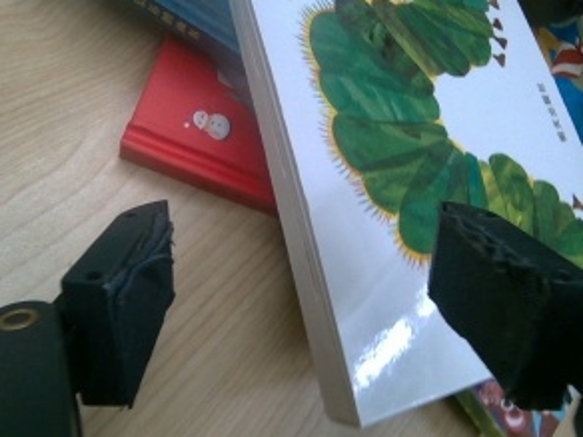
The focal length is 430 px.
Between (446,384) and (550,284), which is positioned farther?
(446,384)

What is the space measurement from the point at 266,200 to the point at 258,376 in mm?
59

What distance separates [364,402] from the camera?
0.105 metres

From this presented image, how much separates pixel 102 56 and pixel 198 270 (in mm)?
84

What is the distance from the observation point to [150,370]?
0.128m

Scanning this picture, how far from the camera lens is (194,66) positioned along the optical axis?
15.3 cm

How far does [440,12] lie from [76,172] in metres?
0.143

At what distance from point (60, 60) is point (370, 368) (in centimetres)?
13.9

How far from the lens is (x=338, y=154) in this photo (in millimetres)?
125

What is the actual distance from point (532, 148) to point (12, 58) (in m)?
0.183

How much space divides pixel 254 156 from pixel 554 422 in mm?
143

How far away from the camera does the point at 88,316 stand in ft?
0.213

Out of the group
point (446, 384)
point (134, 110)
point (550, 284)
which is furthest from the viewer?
point (134, 110)

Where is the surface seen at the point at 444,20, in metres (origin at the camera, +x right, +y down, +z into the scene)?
(0.056, -0.073, 0.166)

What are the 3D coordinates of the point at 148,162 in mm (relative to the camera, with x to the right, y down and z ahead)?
(-47, -18, 140)

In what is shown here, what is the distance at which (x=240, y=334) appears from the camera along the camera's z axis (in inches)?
5.63

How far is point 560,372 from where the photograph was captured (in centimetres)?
7.0

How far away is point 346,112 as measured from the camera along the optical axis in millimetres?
131

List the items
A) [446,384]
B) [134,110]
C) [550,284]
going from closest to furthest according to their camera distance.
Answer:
[550,284] < [446,384] < [134,110]

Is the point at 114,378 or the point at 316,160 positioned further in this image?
the point at 316,160

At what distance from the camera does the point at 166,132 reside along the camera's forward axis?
0.141 m

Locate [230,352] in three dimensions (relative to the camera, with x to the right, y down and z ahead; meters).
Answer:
(-0.020, 0.044, 0.140)

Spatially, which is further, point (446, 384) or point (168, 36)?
point (168, 36)
